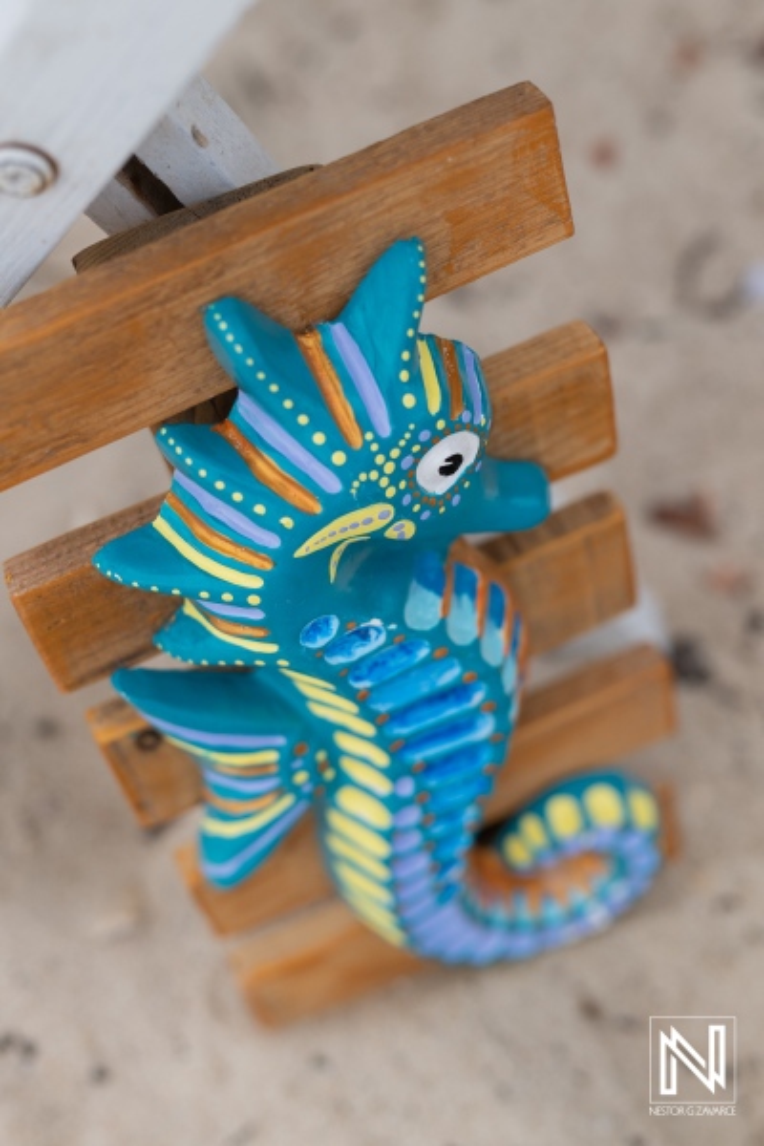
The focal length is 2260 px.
i need the depth for the weathered wood plank at (533, 764)
In meters, please. No need to be exact. Digits only. Answer: 0.77
If I'm looking through this camera, how far away is the seahorse figurine, in meters? No need to be exact. Digits only. Answer: 0.62
what is distance between the weathered wood plank at (533, 764) and the seahorse figurine at (365, 635)
In meters, please. No need to be exact. Digits only. Answer: 0.17
Which is at less depth: the spot at pixel (39, 356) or the spot at pixel (98, 843)? Answer: spot at pixel (39, 356)
